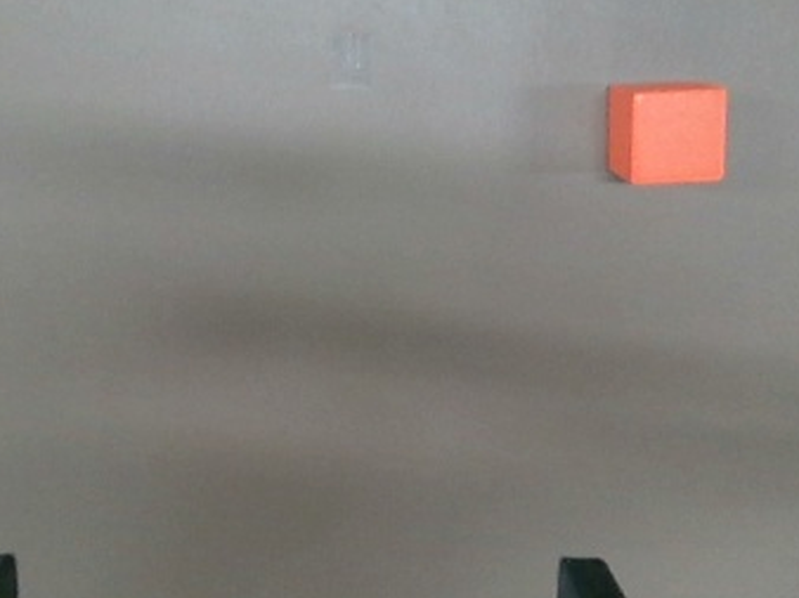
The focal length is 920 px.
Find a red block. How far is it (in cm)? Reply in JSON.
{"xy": [667, 128], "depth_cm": 48.4}
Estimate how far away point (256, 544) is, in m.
0.59
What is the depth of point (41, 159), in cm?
53.1
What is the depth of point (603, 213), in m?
0.54
